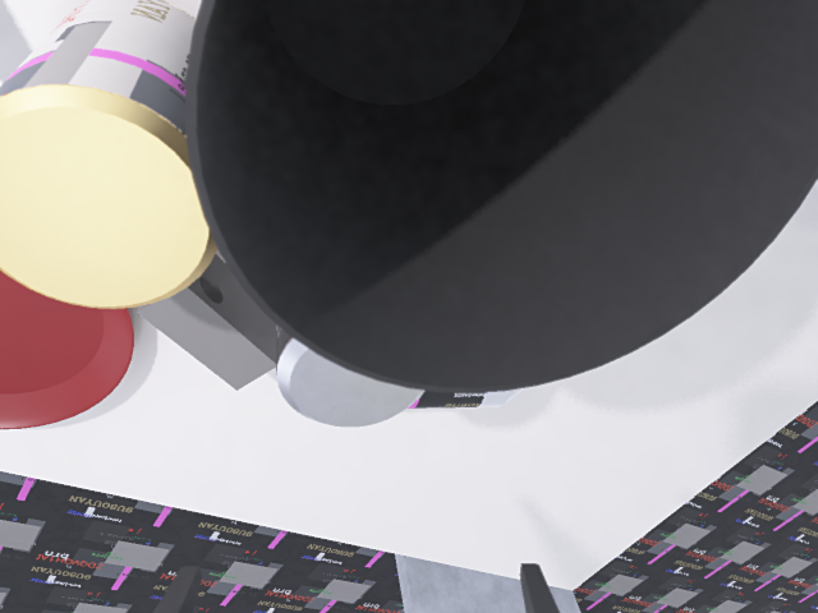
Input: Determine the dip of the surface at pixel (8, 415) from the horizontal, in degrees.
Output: Roughly 37 degrees.
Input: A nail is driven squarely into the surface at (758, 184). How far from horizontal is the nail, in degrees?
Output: Roughly 0 degrees.
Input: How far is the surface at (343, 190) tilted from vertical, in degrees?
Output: Roughly 2 degrees.
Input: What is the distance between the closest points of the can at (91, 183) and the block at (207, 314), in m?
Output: Roughly 0.035 m.
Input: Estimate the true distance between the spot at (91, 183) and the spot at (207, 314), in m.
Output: Roughly 0.122 m.
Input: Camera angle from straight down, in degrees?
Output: Roughly 39 degrees.
